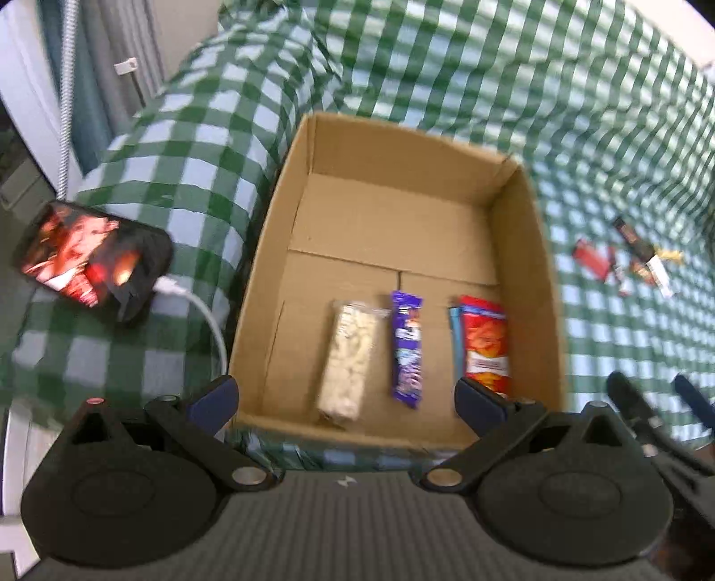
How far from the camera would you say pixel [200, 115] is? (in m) about 0.278 m
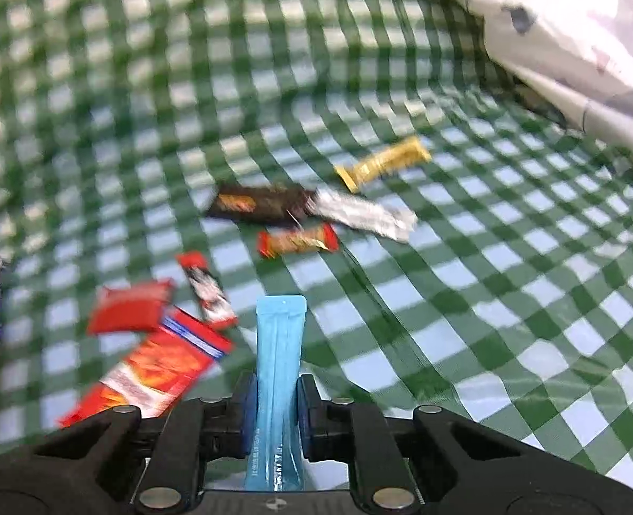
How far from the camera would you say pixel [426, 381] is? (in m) about 0.248 m
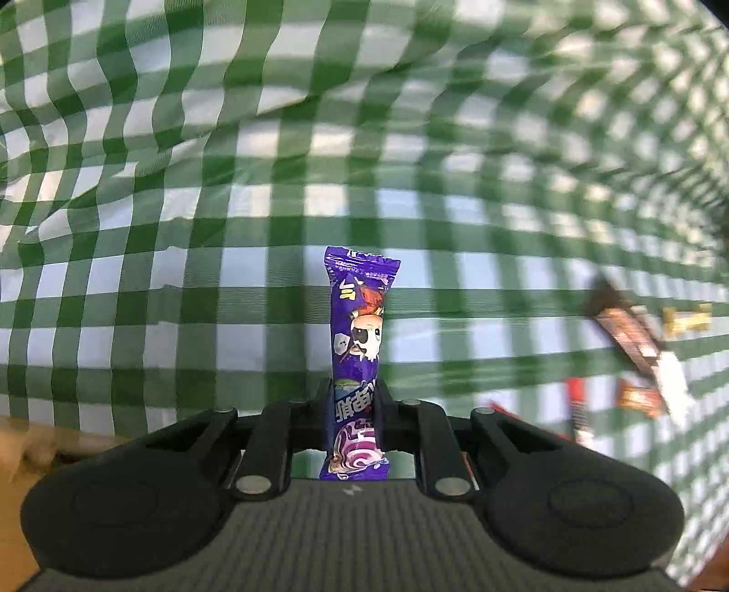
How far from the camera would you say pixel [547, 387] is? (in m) about 0.230 m
